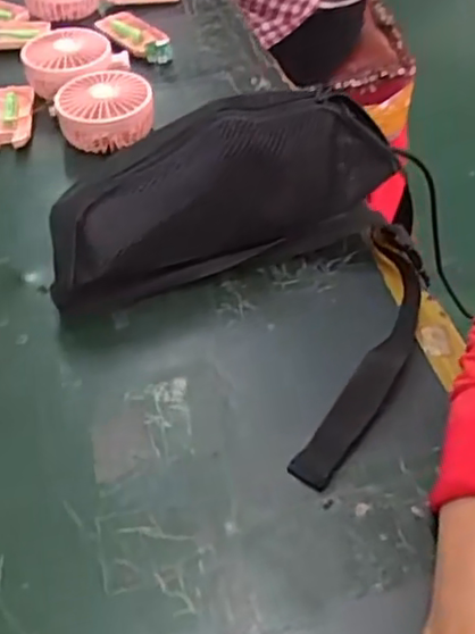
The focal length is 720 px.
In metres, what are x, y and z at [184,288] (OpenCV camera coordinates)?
(-0.039, -0.022, 0.532)

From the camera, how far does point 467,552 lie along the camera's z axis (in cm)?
35.2

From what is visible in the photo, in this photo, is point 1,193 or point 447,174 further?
point 447,174

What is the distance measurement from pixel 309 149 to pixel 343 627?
319mm

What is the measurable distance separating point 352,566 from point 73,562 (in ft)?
0.499

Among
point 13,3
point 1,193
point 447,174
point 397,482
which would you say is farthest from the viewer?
point 447,174

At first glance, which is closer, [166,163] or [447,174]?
[166,163]

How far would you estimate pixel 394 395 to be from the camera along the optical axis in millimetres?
457

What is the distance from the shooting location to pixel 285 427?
45.1 cm

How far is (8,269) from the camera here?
55.0 cm

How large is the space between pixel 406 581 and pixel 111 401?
0.678 ft

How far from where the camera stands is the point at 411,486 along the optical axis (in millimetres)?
431

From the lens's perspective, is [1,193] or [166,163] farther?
[1,193]

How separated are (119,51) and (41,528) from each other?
49.9cm

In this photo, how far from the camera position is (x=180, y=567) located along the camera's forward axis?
398mm

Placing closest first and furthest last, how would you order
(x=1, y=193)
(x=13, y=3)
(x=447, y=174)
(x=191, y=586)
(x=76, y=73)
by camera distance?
1. (x=191, y=586)
2. (x=1, y=193)
3. (x=76, y=73)
4. (x=13, y=3)
5. (x=447, y=174)

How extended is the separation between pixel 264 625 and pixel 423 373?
0.186 meters

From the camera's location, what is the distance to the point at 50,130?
0.666 meters

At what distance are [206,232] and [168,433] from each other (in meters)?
0.151

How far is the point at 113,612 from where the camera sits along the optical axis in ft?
1.253

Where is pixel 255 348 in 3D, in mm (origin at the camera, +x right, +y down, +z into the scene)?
(12, 21, 501)

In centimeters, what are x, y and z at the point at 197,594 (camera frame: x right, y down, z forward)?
(-2.2, 14.7, 38.9)

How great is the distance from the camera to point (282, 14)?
1.001 m
